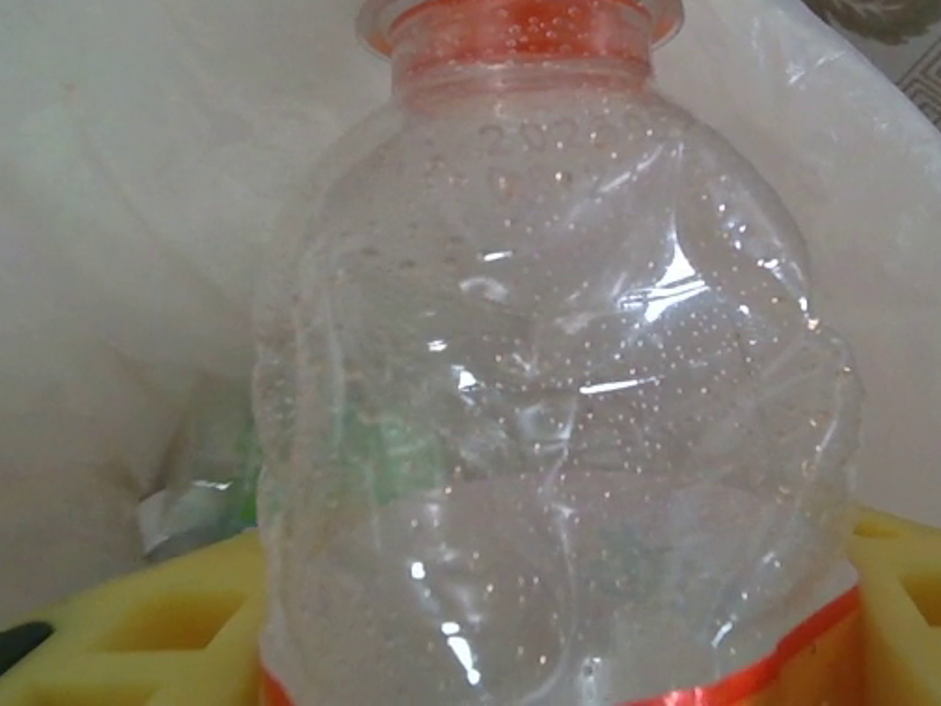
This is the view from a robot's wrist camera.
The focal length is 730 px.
Is the fingertip distance to the orange-capped bottle at (554, 371) shorter than 2 cm?
no
